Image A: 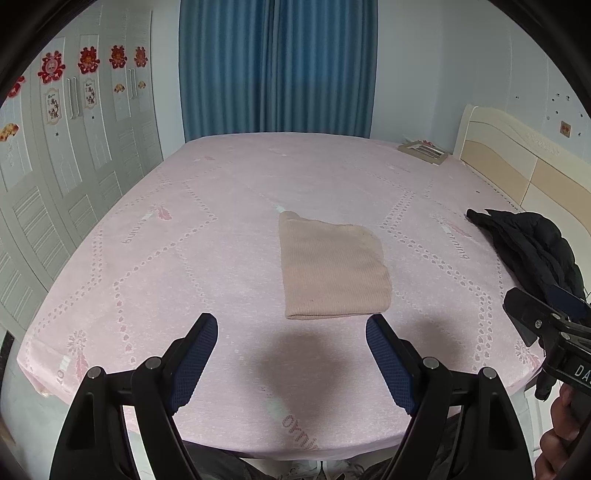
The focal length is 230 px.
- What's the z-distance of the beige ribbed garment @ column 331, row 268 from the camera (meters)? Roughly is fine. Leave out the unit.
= 0.45
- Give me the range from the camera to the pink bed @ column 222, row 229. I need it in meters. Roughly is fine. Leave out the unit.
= 0.59
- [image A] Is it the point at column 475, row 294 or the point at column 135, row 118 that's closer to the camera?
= point at column 475, row 294
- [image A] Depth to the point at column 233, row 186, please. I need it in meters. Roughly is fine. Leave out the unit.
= 0.79
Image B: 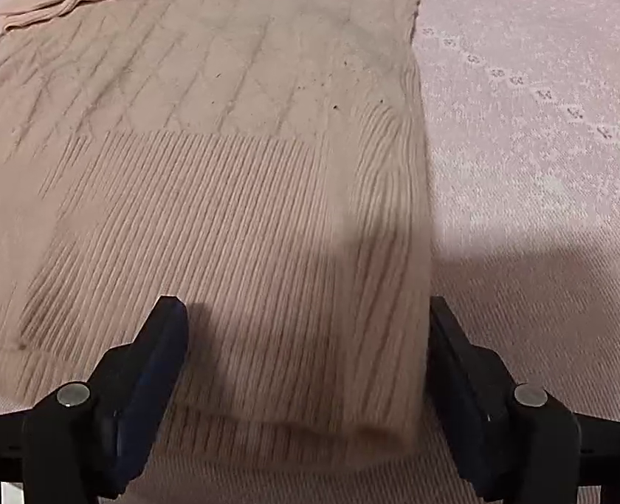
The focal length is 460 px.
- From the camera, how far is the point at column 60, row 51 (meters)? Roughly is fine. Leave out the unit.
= 0.25
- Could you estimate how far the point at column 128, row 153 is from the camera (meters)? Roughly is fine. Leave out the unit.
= 0.18
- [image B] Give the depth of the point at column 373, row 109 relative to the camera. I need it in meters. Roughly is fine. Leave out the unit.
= 0.17
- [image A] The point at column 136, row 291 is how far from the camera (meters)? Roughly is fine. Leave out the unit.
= 0.41
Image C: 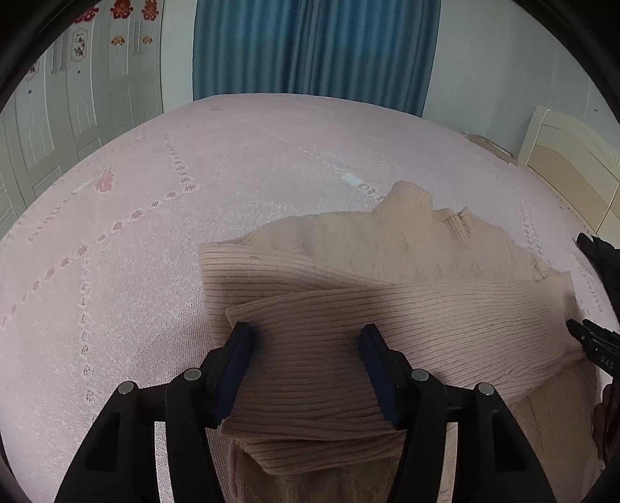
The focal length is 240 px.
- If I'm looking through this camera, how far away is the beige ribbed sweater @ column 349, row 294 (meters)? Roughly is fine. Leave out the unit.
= 0.13
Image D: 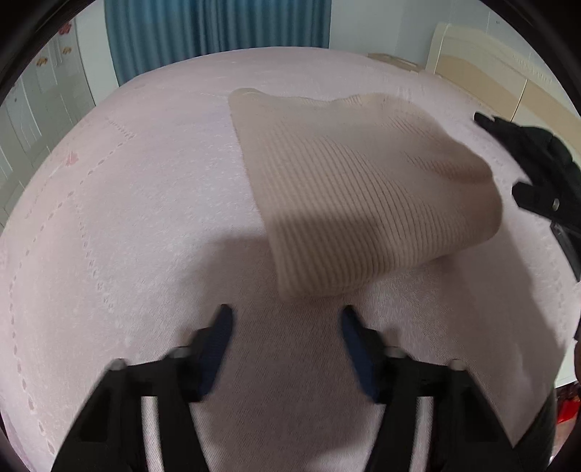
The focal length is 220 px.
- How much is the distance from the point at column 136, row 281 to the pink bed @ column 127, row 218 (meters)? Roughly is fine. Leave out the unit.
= 0.08
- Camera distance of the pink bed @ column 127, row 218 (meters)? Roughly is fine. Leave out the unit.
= 0.17
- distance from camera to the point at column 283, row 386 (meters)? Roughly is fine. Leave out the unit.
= 0.11
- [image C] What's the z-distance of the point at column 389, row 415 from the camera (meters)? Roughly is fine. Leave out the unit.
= 0.07
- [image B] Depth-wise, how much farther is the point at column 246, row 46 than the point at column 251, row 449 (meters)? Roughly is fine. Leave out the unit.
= 0.11
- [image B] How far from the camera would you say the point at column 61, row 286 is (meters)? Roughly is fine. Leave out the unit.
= 0.14
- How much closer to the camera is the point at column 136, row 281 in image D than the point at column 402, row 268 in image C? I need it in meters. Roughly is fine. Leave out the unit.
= 0.03
